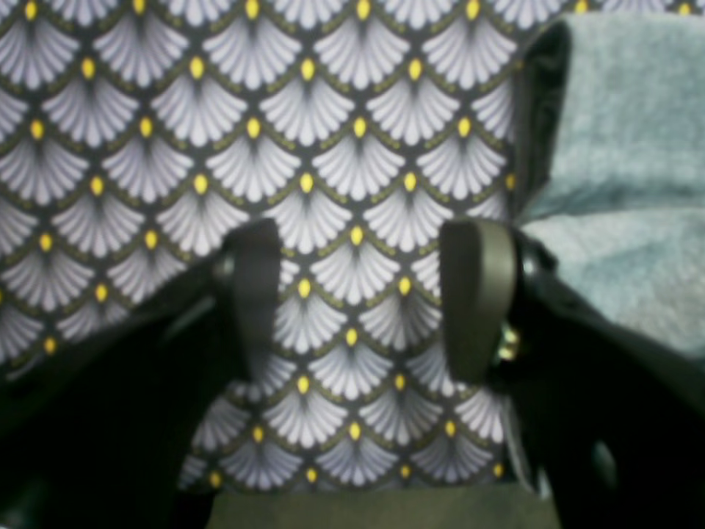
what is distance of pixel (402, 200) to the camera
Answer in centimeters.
It's 15.1 cm away.
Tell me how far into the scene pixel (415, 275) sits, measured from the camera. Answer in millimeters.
Estimated at 155 mm.
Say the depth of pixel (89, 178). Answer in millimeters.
Maybe 147 mm.
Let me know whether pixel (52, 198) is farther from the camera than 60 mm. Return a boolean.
true
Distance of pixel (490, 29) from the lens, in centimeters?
Somewhere near 14.2 cm.
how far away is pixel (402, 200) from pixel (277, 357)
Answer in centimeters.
Roughly 7.9 cm.
